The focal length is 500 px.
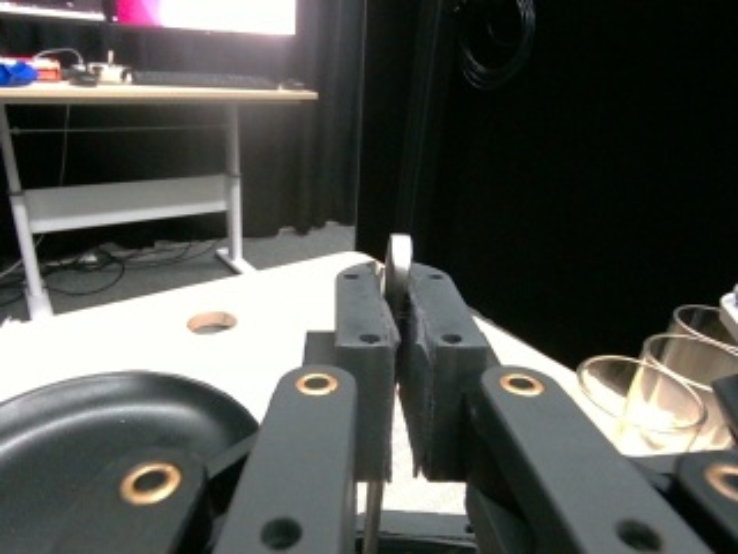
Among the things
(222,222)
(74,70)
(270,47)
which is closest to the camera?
(74,70)

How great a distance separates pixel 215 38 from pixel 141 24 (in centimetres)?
36.6

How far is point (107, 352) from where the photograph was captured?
43.0 cm

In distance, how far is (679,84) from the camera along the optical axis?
1.030m

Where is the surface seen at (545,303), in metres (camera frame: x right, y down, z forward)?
(0.472, 0.072, 1.375)

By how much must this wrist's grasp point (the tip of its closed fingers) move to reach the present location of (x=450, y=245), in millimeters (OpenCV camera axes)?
(258, -108, 1517)

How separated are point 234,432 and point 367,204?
121.4 cm

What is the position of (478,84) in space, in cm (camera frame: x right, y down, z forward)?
(30.3, -53.6, 141.1)

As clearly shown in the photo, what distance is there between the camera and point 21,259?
1543 millimetres

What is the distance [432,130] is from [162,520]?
4.864ft

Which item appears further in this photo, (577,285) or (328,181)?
(328,181)

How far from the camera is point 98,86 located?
1.266 meters

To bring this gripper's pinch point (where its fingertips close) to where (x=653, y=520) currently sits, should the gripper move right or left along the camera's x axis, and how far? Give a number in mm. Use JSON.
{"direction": "right", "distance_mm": 24}

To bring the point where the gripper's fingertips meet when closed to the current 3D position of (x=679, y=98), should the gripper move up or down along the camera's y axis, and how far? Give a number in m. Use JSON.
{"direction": "up", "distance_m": 0.366}

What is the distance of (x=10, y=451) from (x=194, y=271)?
1738 millimetres

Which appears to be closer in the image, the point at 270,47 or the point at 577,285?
the point at 577,285

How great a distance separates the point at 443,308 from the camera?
0.306 feet

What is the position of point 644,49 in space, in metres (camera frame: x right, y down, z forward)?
(0.572, -0.473, 1.071)

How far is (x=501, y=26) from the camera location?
4.371ft

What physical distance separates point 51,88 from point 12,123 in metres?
0.557

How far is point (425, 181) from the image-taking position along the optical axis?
1506mm

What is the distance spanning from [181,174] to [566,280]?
57.93 inches

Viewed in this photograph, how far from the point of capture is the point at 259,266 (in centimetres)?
207.4

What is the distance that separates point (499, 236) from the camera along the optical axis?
4.791 feet

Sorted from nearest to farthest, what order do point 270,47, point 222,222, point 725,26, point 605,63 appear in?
point 725,26 < point 605,63 < point 270,47 < point 222,222

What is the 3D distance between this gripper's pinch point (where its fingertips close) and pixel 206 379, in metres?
0.336
